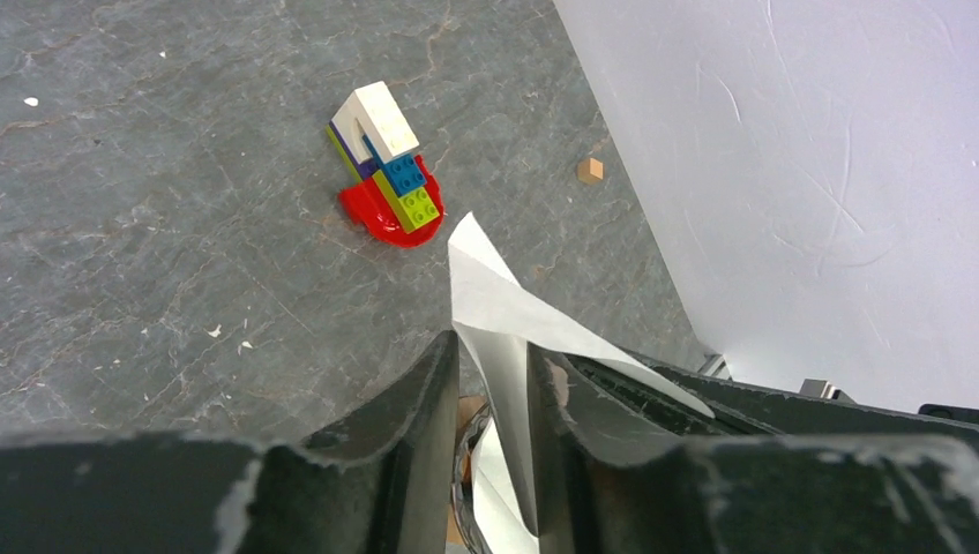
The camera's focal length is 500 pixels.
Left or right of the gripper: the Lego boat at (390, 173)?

Left

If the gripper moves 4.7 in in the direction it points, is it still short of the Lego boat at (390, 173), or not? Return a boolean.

True

